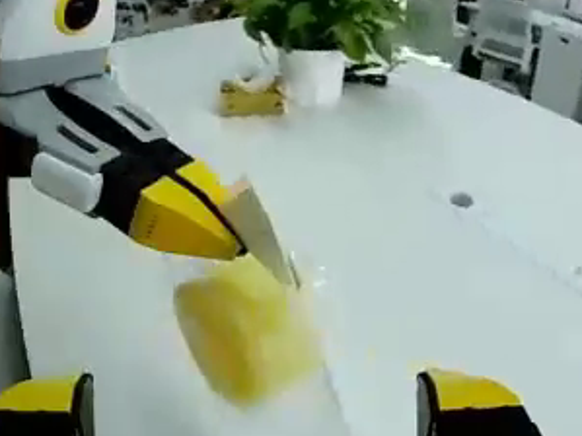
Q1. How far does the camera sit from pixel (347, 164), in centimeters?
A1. 67.2 cm

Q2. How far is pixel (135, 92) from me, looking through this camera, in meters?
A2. 1.014 m

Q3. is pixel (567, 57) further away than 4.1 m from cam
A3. no

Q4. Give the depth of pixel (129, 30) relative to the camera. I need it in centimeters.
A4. 500.7 cm

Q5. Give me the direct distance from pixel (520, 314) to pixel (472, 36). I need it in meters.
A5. 3.400 m

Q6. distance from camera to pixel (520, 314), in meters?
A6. 0.403 m

